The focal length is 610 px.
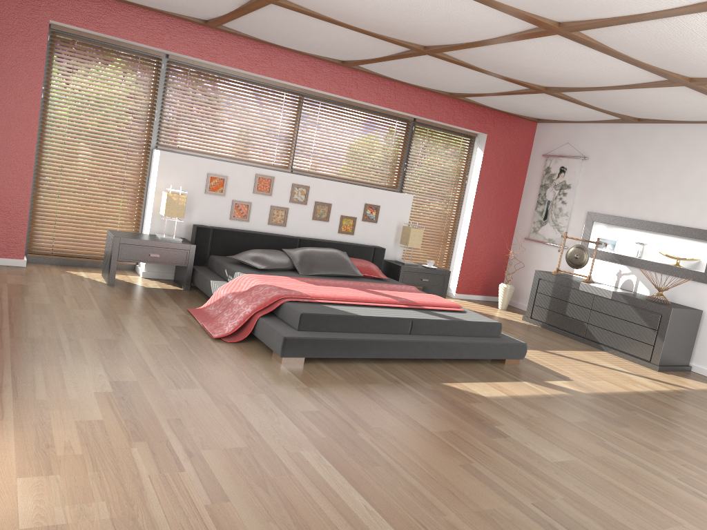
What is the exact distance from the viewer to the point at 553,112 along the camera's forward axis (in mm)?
6533

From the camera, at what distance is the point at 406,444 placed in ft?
9.88

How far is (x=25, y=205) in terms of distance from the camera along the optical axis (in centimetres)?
527

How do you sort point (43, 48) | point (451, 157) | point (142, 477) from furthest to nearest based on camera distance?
point (451, 157) → point (43, 48) → point (142, 477)

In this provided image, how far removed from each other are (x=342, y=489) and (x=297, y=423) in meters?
0.63

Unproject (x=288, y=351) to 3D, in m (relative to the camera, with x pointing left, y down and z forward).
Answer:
(0.41, 0.55, 3.90)

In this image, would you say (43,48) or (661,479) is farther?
(43,48)

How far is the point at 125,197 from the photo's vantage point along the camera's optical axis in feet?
19.1

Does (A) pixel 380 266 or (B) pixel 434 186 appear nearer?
(A) pixel 380 266

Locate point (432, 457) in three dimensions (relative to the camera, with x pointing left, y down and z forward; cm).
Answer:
(-38, 92, 292)

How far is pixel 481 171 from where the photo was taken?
7673mm

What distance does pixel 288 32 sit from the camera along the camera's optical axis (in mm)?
5007

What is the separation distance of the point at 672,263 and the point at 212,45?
204 inches

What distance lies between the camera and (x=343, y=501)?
237cm

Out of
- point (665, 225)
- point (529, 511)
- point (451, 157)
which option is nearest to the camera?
point (529, 511)

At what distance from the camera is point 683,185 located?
6212 mm

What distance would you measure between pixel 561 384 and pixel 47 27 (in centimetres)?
505

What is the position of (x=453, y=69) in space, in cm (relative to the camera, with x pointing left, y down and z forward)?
(-89, -173, 542)

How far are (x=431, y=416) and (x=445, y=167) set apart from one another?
4.68 meters

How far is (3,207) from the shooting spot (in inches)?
204

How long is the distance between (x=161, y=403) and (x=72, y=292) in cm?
222

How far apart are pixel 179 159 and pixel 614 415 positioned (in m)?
4.24

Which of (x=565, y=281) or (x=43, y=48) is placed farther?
(x=565, y=281)
